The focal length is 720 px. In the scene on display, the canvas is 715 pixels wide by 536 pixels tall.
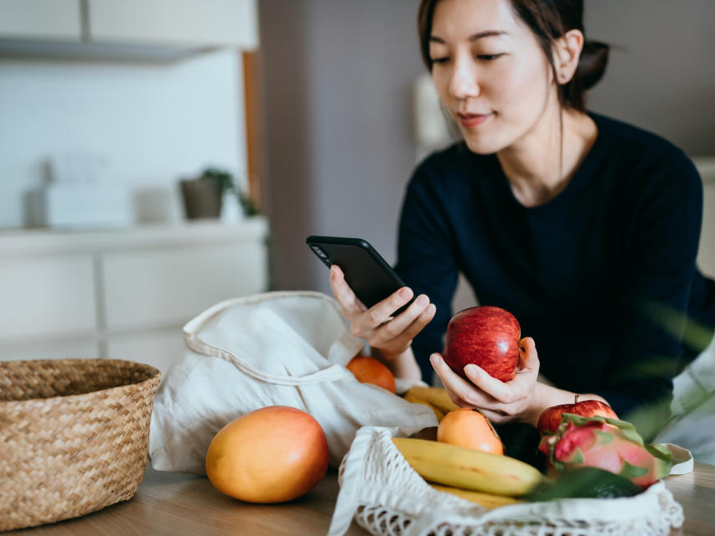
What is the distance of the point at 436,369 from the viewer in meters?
0.78

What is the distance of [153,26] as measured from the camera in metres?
2.43

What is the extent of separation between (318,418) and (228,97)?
2360 millimetres

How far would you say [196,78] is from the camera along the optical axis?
2.85m

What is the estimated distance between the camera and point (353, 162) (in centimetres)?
362

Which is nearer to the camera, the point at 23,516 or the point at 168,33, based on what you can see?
the point at 23,516

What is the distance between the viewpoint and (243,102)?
341cm

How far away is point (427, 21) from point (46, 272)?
1505 mm

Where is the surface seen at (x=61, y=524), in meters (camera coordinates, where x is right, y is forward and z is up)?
(-0.26, 0.64, -0.23)

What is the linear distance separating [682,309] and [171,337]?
5.69 feet

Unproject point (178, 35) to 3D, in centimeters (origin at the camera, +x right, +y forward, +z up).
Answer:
(-61, 247, 80)

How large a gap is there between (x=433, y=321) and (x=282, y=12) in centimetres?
263

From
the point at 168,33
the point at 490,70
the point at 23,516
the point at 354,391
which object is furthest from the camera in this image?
the point at 168,33

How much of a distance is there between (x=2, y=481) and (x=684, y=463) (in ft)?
2.08

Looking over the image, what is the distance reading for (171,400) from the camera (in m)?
0.78

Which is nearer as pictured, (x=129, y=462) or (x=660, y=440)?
(x=129, y=462)

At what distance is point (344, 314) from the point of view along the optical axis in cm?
108

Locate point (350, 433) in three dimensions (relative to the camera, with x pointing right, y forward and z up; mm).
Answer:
(-7, 759, -174)

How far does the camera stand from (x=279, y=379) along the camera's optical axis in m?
0.76

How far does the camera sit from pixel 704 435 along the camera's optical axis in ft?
4.01

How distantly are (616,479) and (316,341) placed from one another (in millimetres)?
429

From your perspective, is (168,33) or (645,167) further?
(168,33)

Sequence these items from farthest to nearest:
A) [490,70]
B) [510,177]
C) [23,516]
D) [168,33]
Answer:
[168,33]
[510,177]
[490,70]
[23,516]
